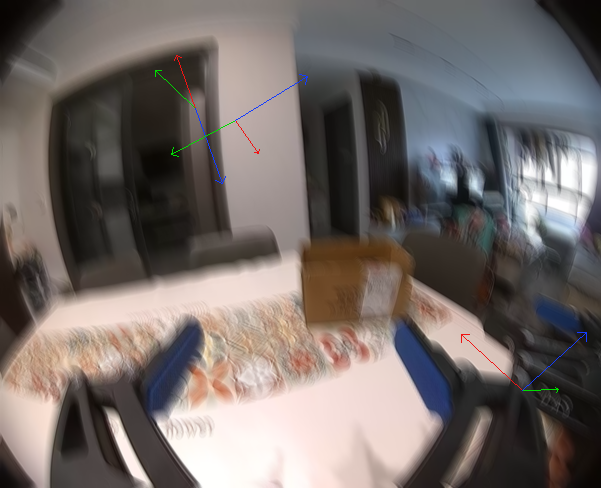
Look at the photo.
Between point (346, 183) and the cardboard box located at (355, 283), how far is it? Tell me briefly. About 3.04 m, straight-line.
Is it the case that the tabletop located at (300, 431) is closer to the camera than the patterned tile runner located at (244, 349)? Yes.
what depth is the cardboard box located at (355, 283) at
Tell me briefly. About 0.44 m.
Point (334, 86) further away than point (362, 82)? Yes.
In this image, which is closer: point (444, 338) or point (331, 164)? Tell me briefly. Point (444, 338), I think.
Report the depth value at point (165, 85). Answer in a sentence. I'd estimate 1.44 m.
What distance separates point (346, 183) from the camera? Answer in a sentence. The camera is 3.21 m from point (346, 183).
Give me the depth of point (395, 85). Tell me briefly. About 2.28 m from the camera.
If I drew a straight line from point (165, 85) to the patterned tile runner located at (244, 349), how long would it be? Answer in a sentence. That's roughly 2.32 m.
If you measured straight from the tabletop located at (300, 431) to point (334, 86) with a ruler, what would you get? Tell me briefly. ~3.59 m
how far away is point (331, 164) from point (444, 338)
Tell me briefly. roughly 3.55 m
